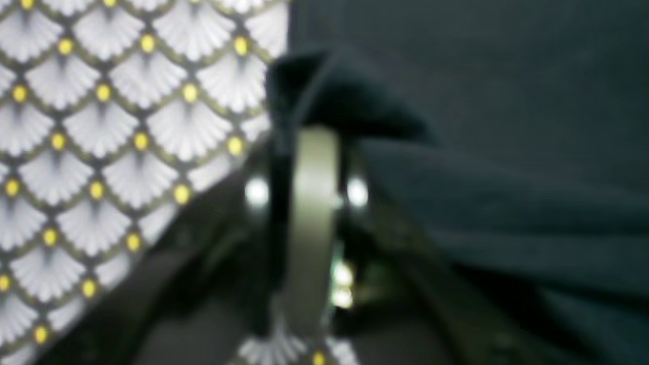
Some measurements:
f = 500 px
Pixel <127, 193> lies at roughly 20.0 centimetres from the camera.
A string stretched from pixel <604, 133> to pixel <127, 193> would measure 18.1 centimetres.
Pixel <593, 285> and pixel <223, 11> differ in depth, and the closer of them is pixel <593, 285>.
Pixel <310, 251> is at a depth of 9.7 centimetres.
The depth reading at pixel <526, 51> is 18.9 centimetres.
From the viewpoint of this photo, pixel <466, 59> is 19.1 centimetres away.
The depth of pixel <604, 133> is 18.4 centimetres.
